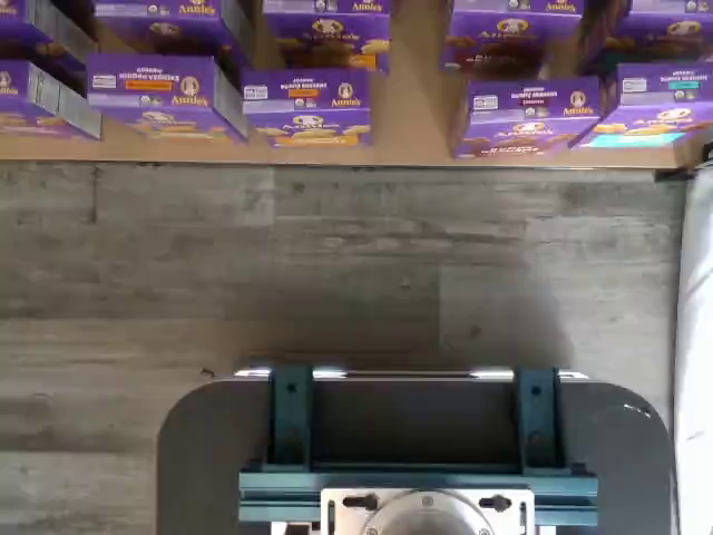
Kindly provide the distance between the purple boxes at <312, 106> and pixel <536, 197>.
(1) 27.7 cm (2) 40.6 cm
2
Judge whether the purple boxes at <312, 106> lies more than 200 cm away from the camera.
(1) Yes (2) No
2
Along the viewing direction, how far away is pixel <536, 197>?
(1) 55.9 cm (2) 173.3 cm (3) 98.5 cm
3
I want to know how far pixel <660, 466> is from the camera.
(1) 65.3 cm (2) 45.6 cm
1
Please identify which of pixel <261, 161> and pixel <429, 434> is nearest the camera.
(1) pixel <261, 161> (2) pixel <429, 434>
2
Does pixel <216, 200> sit beyond the 50 cm mark from the camera?
(1) Yes (2) No
1
In this picture, how far from the camera is pixel <110, 91>?
(1) 73.3 cm (2) 49.1 cm (3) 109.3 cm (4) 32.9 cm
1
Looking at this photo, what's the depth of pixel <104, 390>?
(1) 184.6 cm (2) 55.0 cm (3) 100.7 cm (4) 30.0 cm
3
